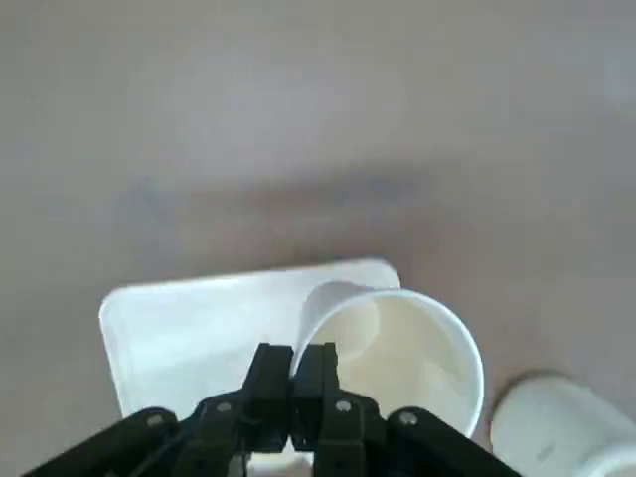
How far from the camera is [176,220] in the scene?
372 mm

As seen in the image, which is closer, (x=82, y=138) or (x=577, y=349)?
(x=82, y=138)

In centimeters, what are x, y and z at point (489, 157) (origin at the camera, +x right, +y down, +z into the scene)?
(16.9, -8.6, 38.5)

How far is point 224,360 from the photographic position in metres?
0.407

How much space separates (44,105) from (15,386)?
286 mm

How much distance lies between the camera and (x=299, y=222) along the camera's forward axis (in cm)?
38.3

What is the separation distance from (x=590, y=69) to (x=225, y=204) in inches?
15.03

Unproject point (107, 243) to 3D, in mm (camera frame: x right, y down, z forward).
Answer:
(-207, 1, 371)

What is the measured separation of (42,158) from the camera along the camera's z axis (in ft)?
1.144

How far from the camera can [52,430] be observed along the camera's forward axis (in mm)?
411

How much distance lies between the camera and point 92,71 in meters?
0.336

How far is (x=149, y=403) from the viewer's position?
411 millimetres

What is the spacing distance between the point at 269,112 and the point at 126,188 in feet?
0.501

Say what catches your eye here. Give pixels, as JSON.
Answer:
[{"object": "tilted white disposable cup", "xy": [426, 364]}]

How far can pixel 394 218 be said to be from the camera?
15.38 inches

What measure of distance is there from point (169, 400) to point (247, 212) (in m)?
0.224

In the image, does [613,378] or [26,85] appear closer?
[26,85]
